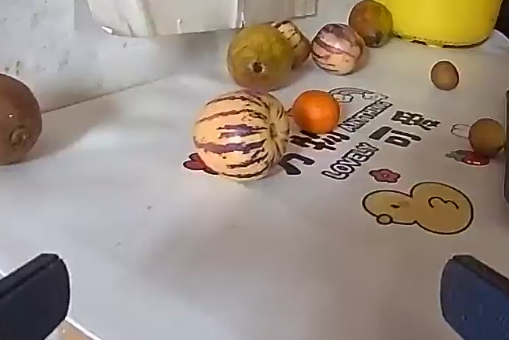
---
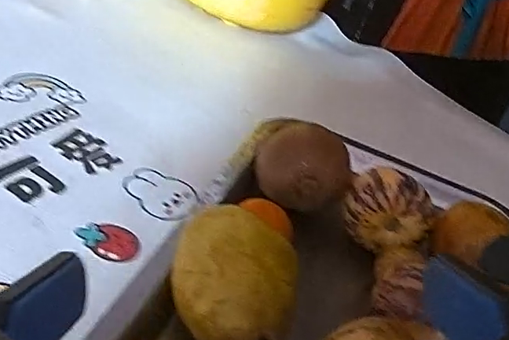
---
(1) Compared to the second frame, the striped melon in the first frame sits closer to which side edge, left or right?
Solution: left
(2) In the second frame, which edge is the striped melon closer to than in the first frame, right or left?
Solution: right
